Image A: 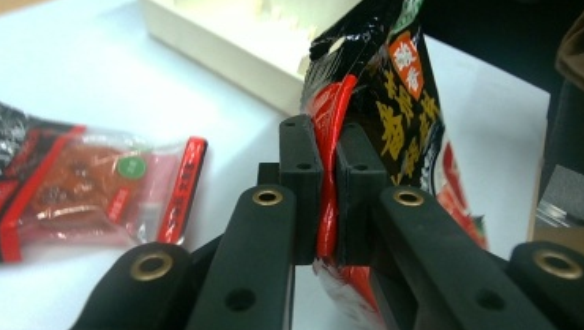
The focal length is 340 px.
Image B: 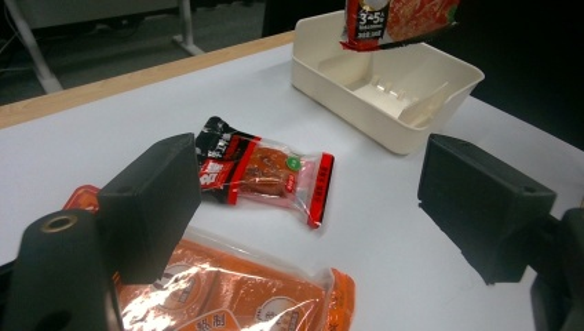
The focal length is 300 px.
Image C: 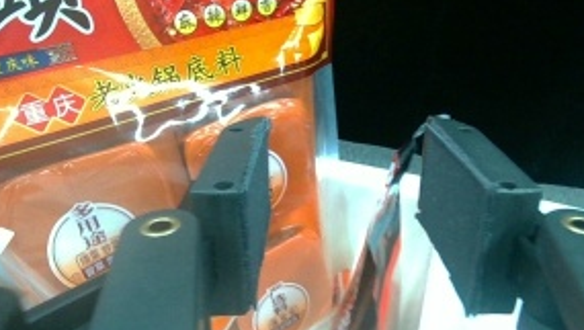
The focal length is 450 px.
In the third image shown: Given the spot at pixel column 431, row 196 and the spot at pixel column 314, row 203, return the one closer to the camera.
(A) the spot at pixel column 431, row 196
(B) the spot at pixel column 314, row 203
A
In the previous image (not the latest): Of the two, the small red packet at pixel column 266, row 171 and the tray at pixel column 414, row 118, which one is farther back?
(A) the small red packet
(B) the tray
B
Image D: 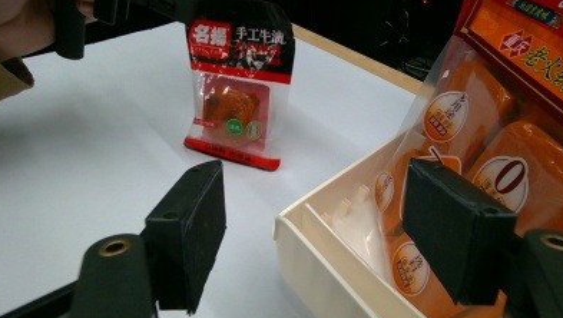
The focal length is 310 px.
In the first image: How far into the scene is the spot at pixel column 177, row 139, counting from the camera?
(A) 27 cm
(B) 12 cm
A
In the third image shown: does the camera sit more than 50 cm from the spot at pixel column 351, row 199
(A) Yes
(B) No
B
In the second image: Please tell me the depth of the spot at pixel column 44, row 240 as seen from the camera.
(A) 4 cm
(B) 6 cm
B
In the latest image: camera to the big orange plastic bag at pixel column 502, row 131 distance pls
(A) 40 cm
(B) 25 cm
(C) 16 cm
C
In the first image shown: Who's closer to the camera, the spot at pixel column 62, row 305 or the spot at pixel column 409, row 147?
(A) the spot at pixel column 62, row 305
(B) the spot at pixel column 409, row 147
B
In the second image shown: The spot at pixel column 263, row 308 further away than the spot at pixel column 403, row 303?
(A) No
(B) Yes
A
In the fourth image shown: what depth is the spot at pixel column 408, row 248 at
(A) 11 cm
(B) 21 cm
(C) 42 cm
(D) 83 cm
B
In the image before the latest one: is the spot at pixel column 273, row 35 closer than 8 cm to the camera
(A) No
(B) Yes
A
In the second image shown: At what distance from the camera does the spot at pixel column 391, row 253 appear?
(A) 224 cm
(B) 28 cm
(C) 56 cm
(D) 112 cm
B
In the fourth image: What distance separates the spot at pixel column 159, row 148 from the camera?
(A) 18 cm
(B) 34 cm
B
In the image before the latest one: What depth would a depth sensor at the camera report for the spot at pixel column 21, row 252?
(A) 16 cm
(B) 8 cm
A
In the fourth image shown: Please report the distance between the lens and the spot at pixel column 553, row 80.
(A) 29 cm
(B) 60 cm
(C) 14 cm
C
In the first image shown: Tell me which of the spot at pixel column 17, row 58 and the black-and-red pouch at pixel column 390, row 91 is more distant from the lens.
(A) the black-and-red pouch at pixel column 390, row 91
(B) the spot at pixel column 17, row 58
B
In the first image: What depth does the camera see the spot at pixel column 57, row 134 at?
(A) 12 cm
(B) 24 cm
B
